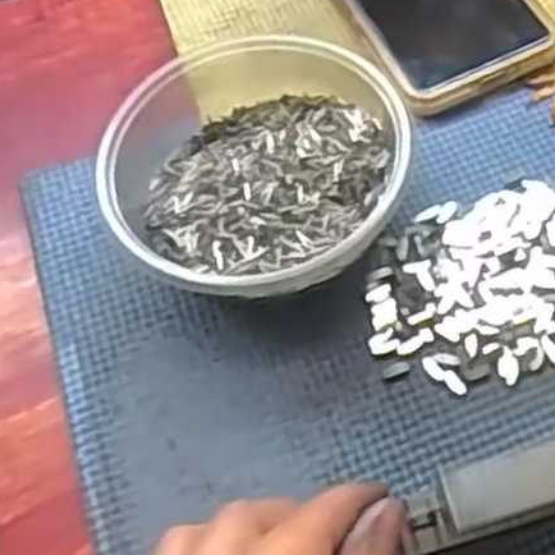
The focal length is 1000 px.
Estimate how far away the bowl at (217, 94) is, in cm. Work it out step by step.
Endpoints: (95, 167), (409, 167)
Actual span ≈ 12.1 cm
Span in the image = 409 - 95 = 314 px
Distance = focal length · actual span / span in the image = 1000 · 12.1 / 314 = 38.5 cm
